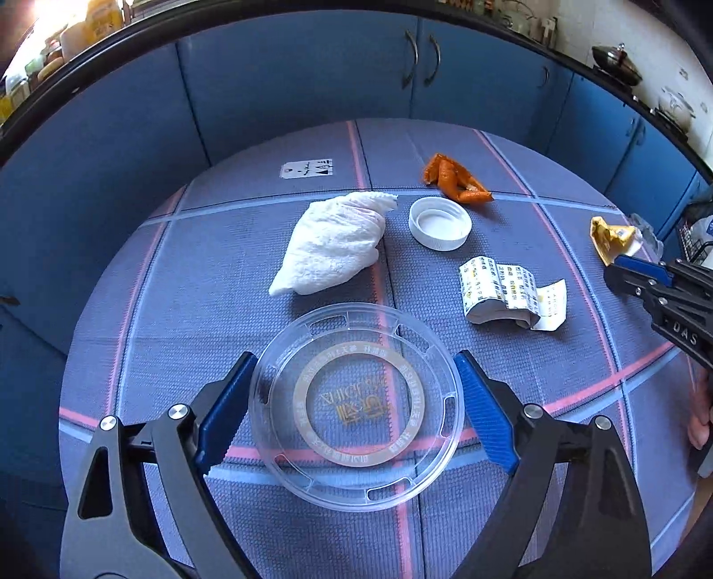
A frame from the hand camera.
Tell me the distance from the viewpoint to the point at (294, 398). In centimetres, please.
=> 11.3 centimetres
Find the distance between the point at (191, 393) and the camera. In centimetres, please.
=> 11.1 centimetres
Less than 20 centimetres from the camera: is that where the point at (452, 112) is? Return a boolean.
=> false
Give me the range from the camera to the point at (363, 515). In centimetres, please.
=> 8.5 centimetres
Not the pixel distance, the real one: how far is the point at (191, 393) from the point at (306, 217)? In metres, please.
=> 0.109 metres
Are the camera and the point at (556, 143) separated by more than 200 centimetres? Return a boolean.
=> false
